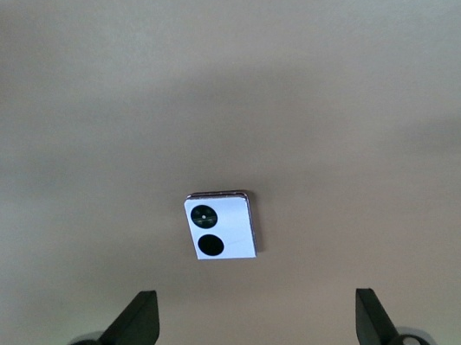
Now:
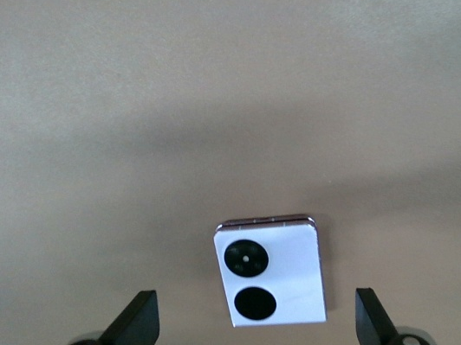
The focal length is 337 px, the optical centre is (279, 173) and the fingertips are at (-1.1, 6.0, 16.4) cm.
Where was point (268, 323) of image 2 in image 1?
[219, 258]
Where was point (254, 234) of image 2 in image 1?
[208, 202]
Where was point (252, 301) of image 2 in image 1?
[209, 243]
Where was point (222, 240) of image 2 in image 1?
[189, 205]
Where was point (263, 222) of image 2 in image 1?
[215, 194]
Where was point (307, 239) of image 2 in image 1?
[240, 206]
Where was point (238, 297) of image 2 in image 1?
[200, 241]
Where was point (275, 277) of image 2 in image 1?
[222, 229]
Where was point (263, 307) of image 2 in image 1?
[216, 247]
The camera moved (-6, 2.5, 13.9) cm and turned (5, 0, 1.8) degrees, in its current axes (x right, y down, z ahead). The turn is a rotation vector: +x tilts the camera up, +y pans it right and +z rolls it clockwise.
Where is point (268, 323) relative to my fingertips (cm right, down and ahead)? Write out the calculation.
Match in image 1: (219, 258)
Lens distortion: small
With the camera's turn undone = (219, 258) rotated by (-5, 0, -1.8) degrees = (221, 292)
Parallax in x = 221 − 268 = -47 px
Pixels from centre = 221 − 279 = -58 px
Depth = (focal length × move right − pixels from centre × move ahead) / parallax = (337 × (-6) − (-58) × 13.9) / (-47) = (-2022 − (-806.2)) / (-47) = -1215.8 / (-47) = 25.9 cm
Right of the camera ≈ -0.9 cm
Down from the camera ≈ 11.7 cm
From the fingertips = (right, down, depth) − fingertips = (-0.9, 11.7, 25.9) − (-1.1, 6.0, 16.4) = (0.2, 5.7, 9.5) cm
Between the fingers? no
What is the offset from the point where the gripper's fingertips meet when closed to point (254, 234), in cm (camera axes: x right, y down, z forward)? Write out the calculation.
Match in image 1: (208, 202)
Lens distortion: small
With the camera's turn undone = (208, 202) rotated by (-5, 0, -1.8) degrees = (209, 234)
Parallax in x = 209 − 254 = -45 px
Pixels from centre = 209 − 279 = -70 px
Depth = (focal length × move right − pixels from centre × move ahead) / parallax = (337 × (-6) − (-70) × 13.9) / (-45) = (-2022 − (-973)) / (-45) = -1049 / (-45) = 23.3 cm
Right of the camera = (x − centre x) × depth / focal length = (254 − 279) × 23.3 / 337 = -1.7 cm
Down from the camera = (y − centre y) × depth / focal length = (234 − 173) × 23.3 / 337 = 4.2 cm
From the fingertips = (right, down, depth) − fingertips = (-1.7, 4.2, 23.3) − (-1.1, 6.0, 16.4) = (-0.6, -1.8, 6.9) cm
Between the fingers? no
